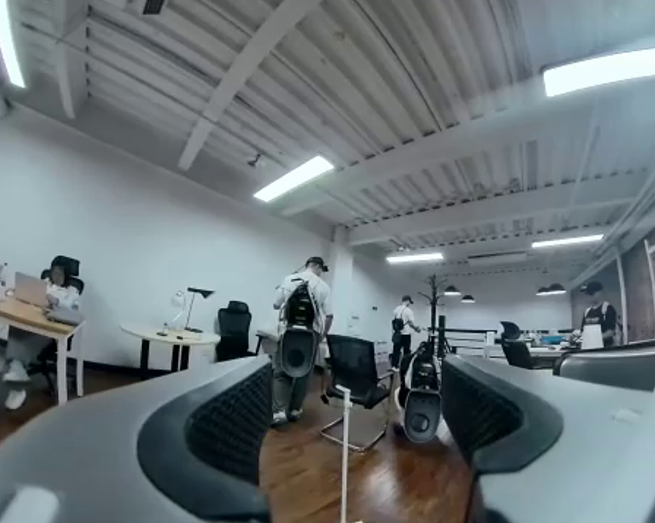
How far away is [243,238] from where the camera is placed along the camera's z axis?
10.707 feet

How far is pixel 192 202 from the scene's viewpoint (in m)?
2.730

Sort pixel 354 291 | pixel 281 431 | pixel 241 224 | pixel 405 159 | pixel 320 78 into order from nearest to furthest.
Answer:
pixel 320 78 < pixel 281 431 < pixel 405 159 < pixel 241 224 < pixel 354 291

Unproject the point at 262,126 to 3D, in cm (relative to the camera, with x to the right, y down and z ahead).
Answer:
(-73.8, -145.0, 214.5)

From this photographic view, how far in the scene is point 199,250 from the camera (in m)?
2.812

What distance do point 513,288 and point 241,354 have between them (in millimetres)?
5578

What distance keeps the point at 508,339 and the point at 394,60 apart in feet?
8.451

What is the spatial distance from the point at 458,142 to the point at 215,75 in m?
2.276

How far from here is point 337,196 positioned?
9.576 ft

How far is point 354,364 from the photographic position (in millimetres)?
1774

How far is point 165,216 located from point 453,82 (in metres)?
3.373

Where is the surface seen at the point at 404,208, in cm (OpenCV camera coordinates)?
(126.7, -89.5, 345.2)

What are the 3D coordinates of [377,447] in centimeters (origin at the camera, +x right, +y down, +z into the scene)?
(37.7, 159.2, 152.8)

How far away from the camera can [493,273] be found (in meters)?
4.440

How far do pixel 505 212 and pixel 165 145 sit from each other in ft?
15.341

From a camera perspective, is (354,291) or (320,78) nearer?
(320,78)

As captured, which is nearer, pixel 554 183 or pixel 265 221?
pixel 554 183

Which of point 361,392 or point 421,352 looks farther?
point 421,352

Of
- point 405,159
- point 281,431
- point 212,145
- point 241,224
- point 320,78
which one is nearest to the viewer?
point 320,78

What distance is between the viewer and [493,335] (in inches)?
120.99

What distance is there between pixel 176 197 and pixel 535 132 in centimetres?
390.9

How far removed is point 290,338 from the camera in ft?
6.626

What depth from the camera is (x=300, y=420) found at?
2002 millimetres
